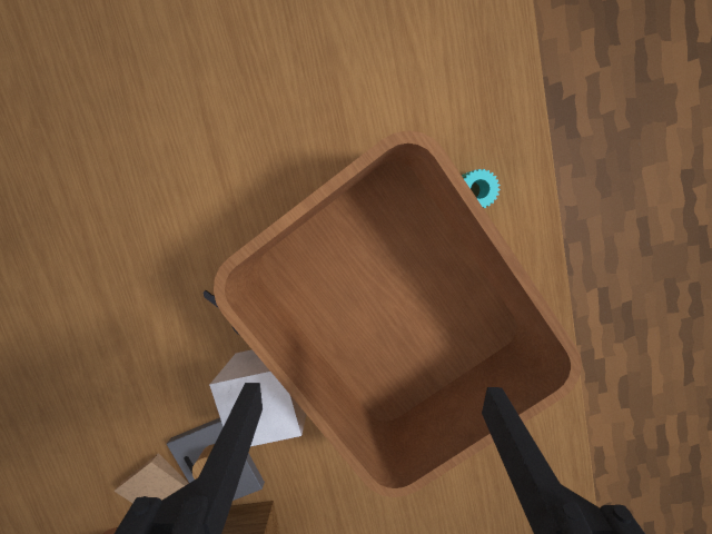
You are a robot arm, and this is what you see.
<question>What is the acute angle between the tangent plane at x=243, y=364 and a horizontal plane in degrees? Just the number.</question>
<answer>90</answer>
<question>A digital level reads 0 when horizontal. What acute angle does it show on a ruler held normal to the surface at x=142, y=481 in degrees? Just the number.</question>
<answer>80</answer>
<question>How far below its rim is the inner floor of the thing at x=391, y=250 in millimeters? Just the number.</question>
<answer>74</answer>
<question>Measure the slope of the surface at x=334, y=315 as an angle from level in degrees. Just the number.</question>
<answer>0</answer>
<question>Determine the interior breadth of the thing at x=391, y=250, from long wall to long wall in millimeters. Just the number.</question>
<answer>149</answer>
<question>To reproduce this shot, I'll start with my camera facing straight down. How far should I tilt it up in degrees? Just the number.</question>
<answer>10</answer>
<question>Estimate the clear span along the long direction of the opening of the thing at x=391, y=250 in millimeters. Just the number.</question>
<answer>183</answer>
